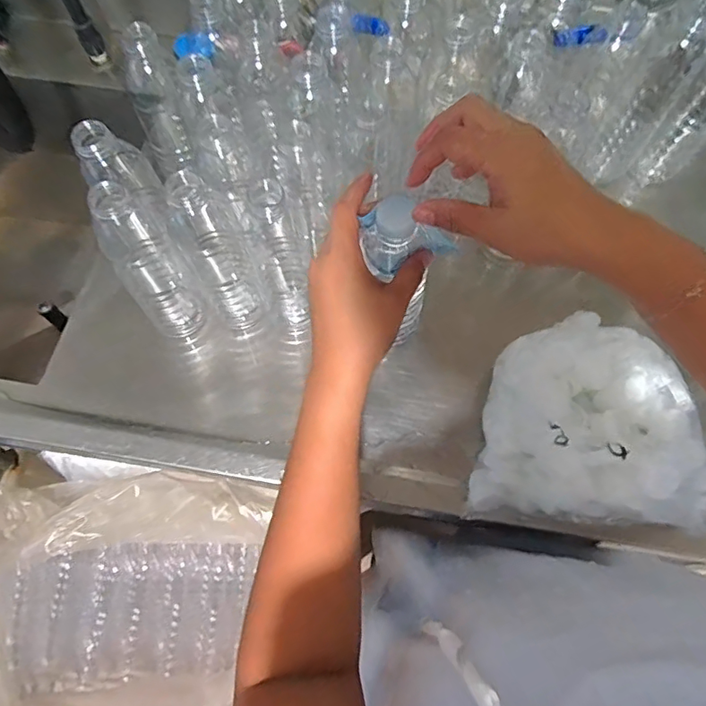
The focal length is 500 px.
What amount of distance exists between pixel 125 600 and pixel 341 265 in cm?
75.5

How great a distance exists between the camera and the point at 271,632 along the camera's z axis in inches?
12.52

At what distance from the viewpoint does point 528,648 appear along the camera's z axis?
0.254 metres

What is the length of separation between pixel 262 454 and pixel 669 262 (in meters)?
0.367

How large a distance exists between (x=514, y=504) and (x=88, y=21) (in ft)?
2.612

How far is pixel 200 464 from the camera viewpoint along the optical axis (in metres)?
0.495

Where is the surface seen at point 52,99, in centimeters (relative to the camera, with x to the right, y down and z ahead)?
(-43.4, -36.7, 72.7)

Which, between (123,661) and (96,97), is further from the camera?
(123,661)

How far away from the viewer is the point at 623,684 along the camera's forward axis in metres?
0.209

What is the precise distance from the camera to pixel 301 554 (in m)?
0.332

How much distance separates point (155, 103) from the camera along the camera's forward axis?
48.7 centimetres

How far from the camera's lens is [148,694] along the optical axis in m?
0.730

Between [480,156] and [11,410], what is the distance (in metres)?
0.506

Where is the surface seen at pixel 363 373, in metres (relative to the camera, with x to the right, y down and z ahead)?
(0.007, 0.014, 0.350)

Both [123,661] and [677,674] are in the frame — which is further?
[123,661]

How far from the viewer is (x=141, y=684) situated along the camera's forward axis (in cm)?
73.5

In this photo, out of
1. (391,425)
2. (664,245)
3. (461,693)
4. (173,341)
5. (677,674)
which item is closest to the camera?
(677,674)

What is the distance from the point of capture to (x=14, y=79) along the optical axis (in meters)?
0.699

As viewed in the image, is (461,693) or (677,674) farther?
(461,693)

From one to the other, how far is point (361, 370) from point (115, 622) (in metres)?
0.724

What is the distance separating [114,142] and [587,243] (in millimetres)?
371

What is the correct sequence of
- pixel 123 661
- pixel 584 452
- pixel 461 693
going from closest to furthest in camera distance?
1. pixel 461 693
2. pixel 584 452
3. pixel 123 661

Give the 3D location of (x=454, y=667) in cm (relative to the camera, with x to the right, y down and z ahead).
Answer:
(5.2, 16.1, 25.7)
